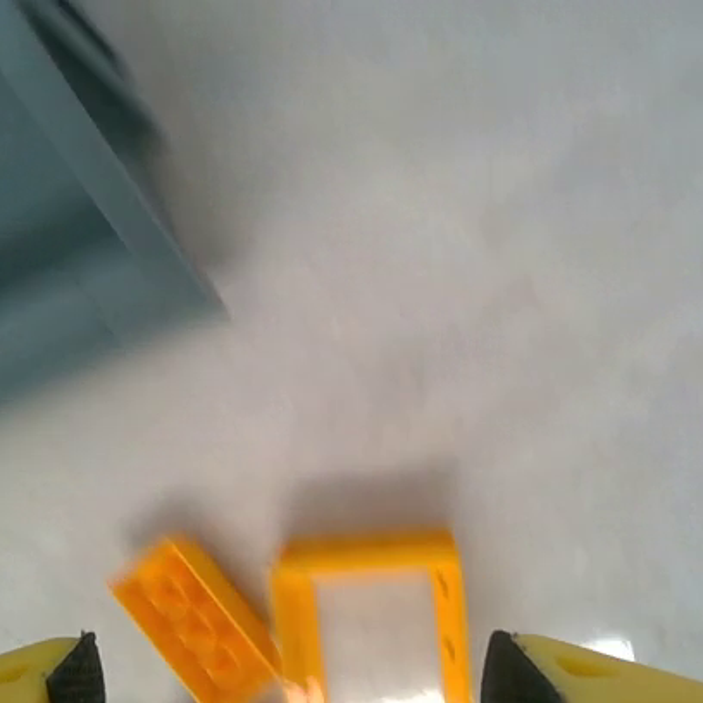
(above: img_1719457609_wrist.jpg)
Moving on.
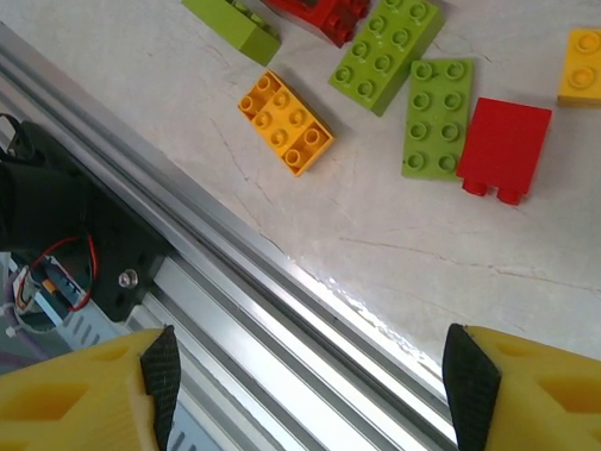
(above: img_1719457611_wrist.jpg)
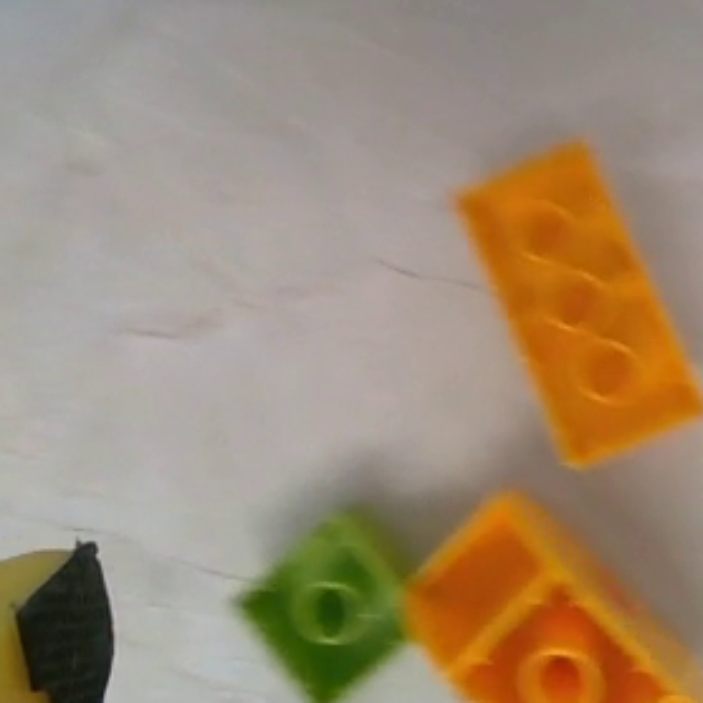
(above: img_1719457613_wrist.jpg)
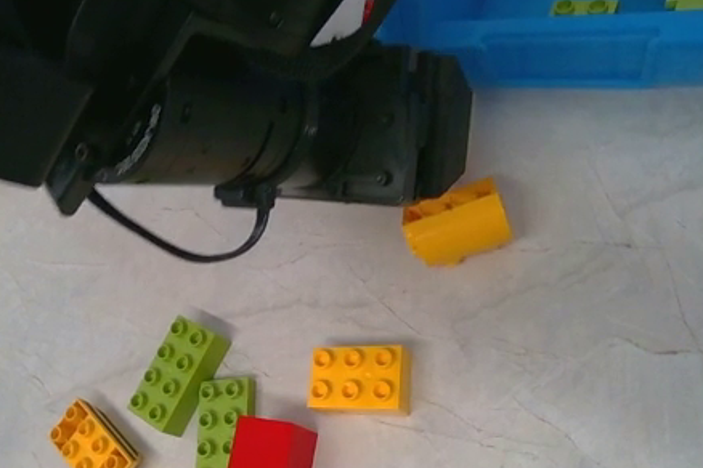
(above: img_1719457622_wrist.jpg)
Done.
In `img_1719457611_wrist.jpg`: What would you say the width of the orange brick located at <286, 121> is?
3.1 cm.

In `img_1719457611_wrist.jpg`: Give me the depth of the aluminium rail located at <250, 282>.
29.5 cm.

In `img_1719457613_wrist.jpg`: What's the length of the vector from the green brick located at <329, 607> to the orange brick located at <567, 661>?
5.4 cm.

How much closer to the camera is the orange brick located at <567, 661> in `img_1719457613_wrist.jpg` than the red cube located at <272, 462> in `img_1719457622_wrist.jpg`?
11.7 cm.

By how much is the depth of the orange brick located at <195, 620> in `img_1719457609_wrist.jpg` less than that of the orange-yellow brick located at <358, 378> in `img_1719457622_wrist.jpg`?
6.6 cm.

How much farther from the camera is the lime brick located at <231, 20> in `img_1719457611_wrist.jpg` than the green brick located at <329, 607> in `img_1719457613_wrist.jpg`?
6.9 cm.

